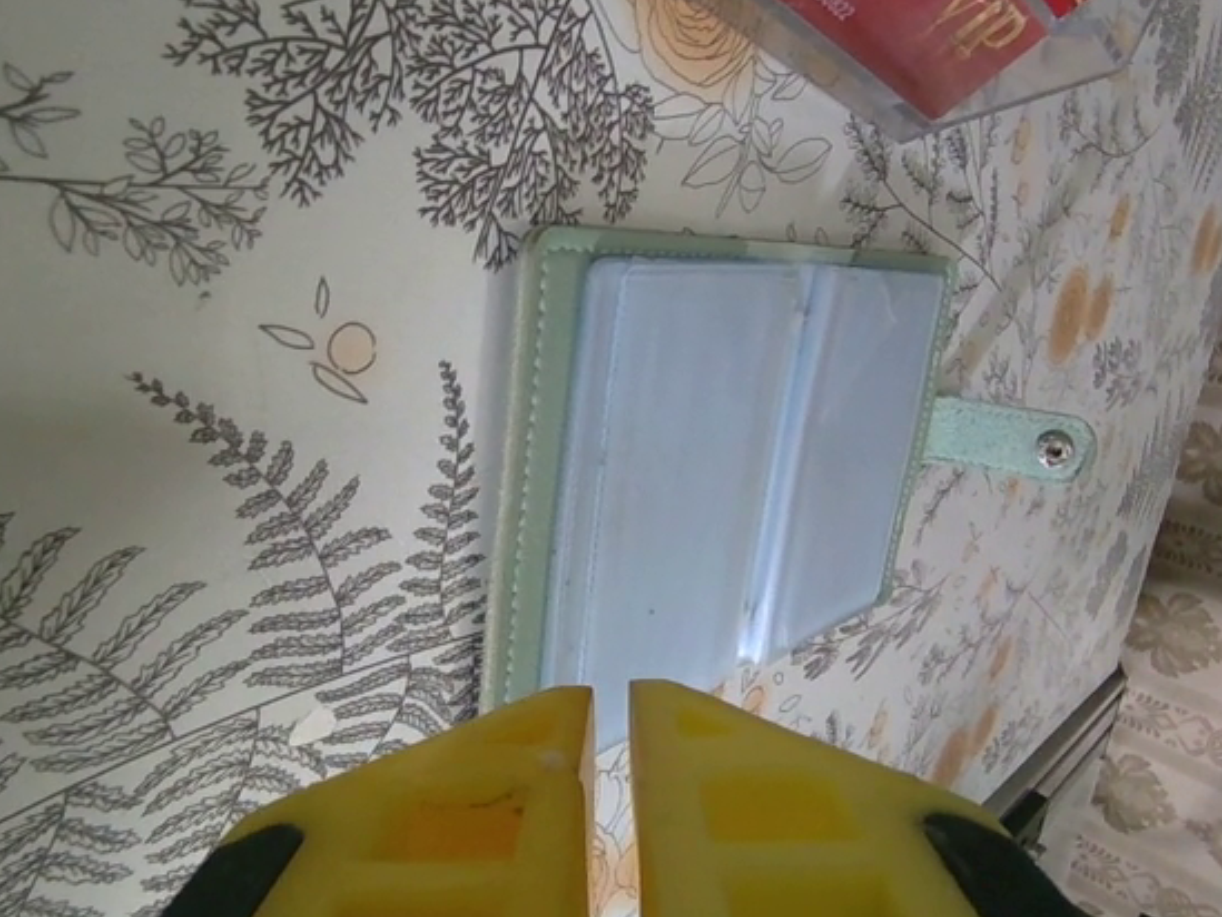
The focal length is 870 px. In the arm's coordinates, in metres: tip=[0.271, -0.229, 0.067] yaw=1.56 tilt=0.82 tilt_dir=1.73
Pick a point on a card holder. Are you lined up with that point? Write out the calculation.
Card holder: pixel (724, 464)
Spot straight below the gripper: (354, 567)
Error right in the image ~ 0.077 m
Error up in the image ~ -0.003 m
Image right, in the arm's axes = (cos(yaw), sin(yaw)) = (cos(1.56), sin(1.56)) = (0.011, 1.000)
Image up, in the arm's axes = (-sin(yaw), cos(yaw)) = (-1.000, 0.011)
Move = error right * image right + error up * image up = 0.077 * (0.011, 1.000) + (-0.003) * (-1.000, 0.011) = (0.004, 0.077) m
New position = tip + move = (0.271, -0.229) + (0.004, 0.077) = (0.275, -0.152) m
Length of the move = sqrt(0.004**2 + 0.077**2) = 0.077 m
Lined up (within 0.02 m)? 0.077 >= 0.02, so no
